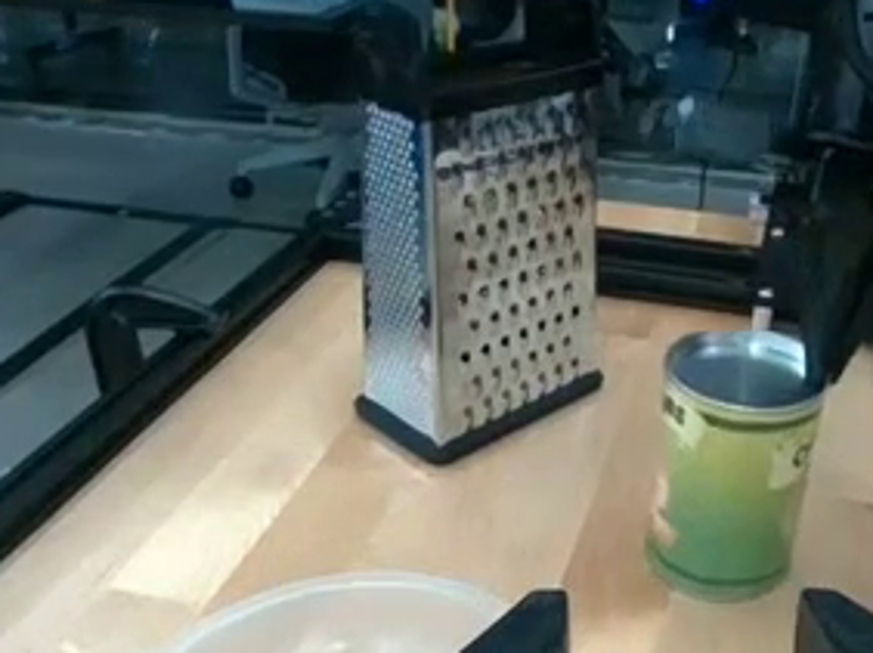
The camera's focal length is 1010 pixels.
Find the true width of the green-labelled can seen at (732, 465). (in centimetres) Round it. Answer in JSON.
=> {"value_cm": 6}
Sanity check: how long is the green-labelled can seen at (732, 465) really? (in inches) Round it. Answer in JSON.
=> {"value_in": 4}
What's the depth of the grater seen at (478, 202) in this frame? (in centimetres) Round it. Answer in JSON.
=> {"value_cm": 47}
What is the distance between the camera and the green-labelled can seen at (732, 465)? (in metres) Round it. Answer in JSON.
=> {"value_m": 0.40}
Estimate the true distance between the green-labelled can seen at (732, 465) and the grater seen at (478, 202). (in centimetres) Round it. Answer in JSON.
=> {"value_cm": 18}
